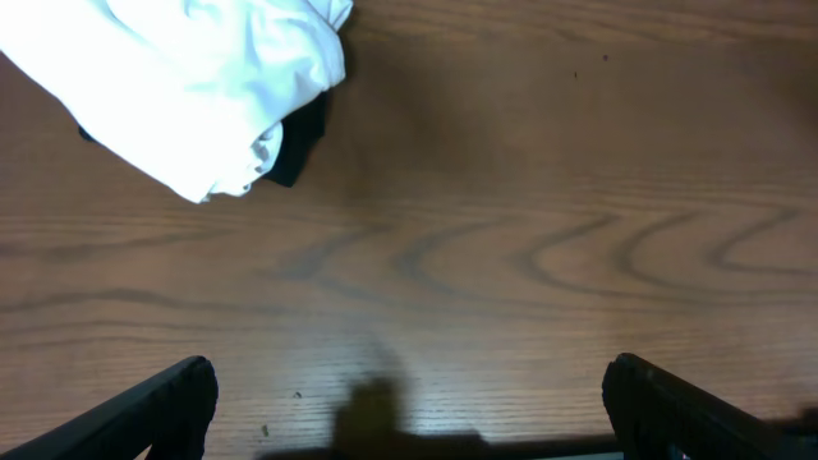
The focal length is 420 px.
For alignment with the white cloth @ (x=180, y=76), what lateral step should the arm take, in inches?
left by 6.2
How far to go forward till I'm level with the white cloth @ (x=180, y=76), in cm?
23.0
